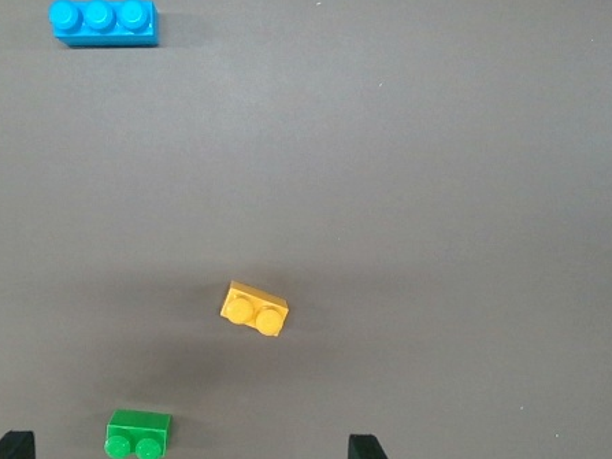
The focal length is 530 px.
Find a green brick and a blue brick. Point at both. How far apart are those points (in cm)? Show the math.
Green brick: pixel (138, 432), depth ≈ 54.8 cm
Blue brick: pixel (84, 23), depth ≈ 48.7 cm
Offset across the image ≈ 40.0 cm
Depth offset = 54.8 - 48.7 = 6.1 cm
Total distance = sqrt(offset across the image^2 + depth offset^2) = sqrt(40.0^2 + 6.1^2) = 40.5 cm
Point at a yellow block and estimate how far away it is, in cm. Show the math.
Position in the image: (248, 307)
Edges: (226, 298), (283, 320)
Span in pixels = sqrt((283 - 226)^2 + (320 - 298)^2) = 61 px
Actual span ≈ 6.0 cm
Distance from the camera = focal length * actual span / span in pixels = 530 * 6.0 / 61 = 52.1 cm
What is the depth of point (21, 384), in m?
0.581
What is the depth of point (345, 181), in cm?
54.6
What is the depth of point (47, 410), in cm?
58.5
